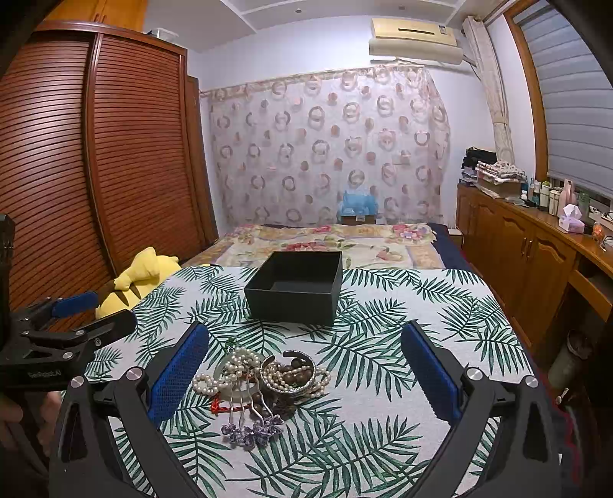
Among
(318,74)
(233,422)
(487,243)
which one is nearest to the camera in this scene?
(233,422)

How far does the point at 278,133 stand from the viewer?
1973 millimetres

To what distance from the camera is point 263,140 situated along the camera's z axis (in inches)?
79.71

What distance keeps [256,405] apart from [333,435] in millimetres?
84

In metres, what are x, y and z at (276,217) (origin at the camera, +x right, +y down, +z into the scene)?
(-0.287, -0.415, 2.324)

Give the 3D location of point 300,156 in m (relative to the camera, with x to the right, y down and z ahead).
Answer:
(-0.043, -0.939, 2.033)

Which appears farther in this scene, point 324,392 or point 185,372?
point 324,392

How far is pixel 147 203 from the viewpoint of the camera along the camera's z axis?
3.204ft

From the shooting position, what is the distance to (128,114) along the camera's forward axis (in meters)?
0.734

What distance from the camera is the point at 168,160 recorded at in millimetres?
1093

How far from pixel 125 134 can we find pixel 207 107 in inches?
61.79

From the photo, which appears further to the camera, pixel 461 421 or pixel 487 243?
pixel 487 243

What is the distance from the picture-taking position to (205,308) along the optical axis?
38.8 centimetres

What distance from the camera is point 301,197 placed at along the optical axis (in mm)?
2190

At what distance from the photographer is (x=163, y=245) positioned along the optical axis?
1109 mm

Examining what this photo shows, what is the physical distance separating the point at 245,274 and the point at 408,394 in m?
0.383

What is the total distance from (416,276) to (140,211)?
1.173 meters

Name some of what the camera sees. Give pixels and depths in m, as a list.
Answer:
- louvered wardrobe (115, 153): 0.725 m
